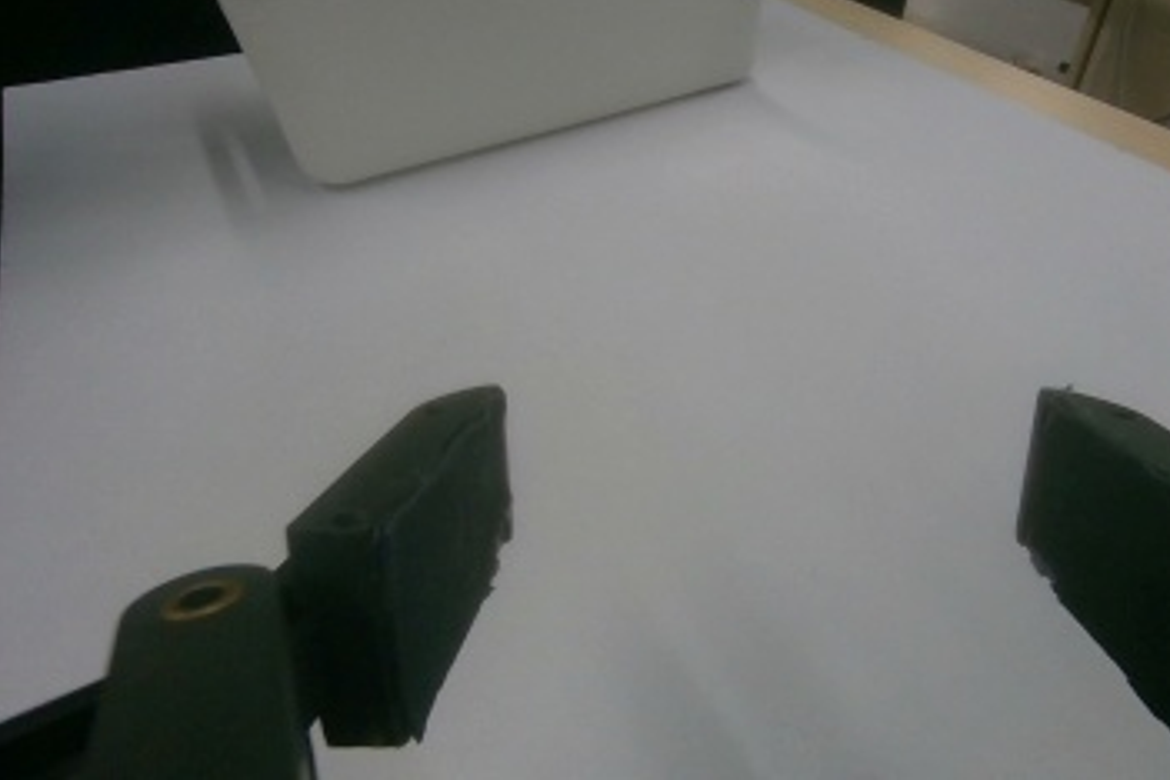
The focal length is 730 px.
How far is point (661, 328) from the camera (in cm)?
27.9
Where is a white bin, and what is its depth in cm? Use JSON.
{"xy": [418, 71], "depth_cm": 32.8}
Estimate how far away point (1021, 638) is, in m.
0.190
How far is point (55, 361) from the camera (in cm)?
26.1
